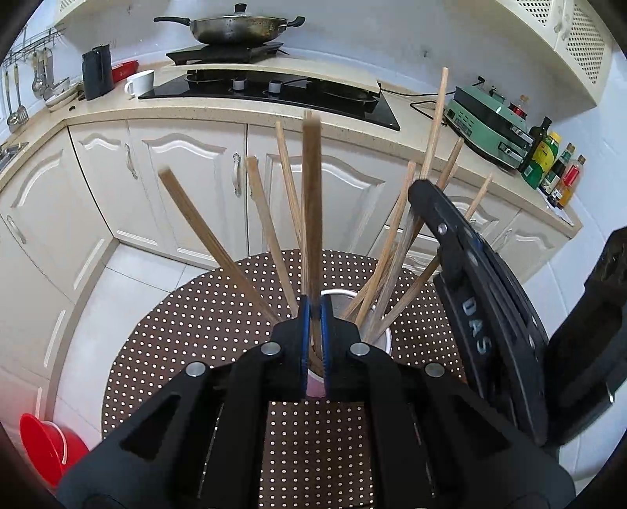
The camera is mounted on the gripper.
Can you see whether the point at (x=271, y=143) or the point at (x=214, y=381) is farther from the camera?
point at (x=271, y=143)
how much farther is the point at (x=390, y=52) compared to the point at (x=410, y=363)
(Unit: centimetres) Number only.
44.8
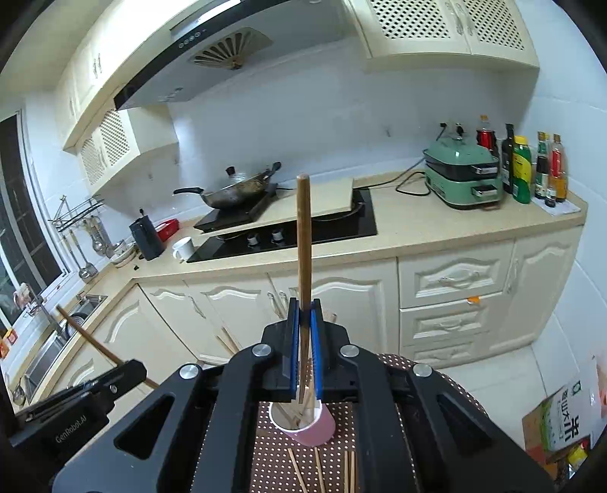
Can you see whether the point at (x=161, y=193) or the point at (x=356, y=157) is farther from the camera?
point at (x=161, y=193)
how much farther is the point at (x=288, y=196) compared to the point at (x=264, y=301)
(Unit: centimetres) Number only.
16.7
